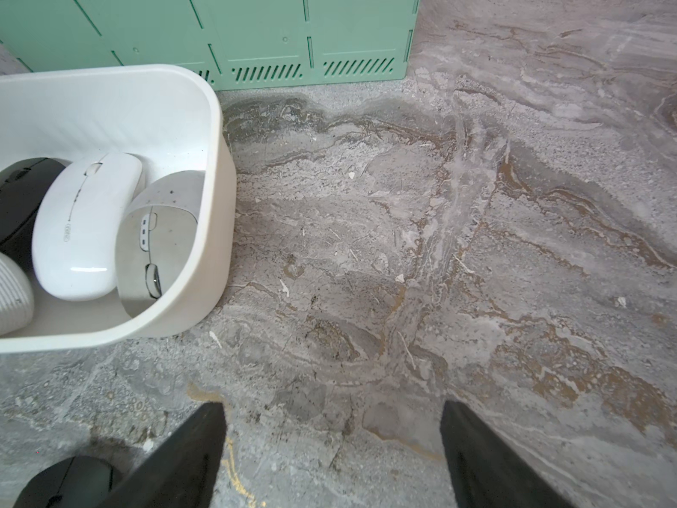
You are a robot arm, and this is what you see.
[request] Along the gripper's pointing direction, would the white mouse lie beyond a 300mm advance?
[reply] no
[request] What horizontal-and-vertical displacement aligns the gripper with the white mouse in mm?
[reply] 175mm to the left and 20mm up, roughly.
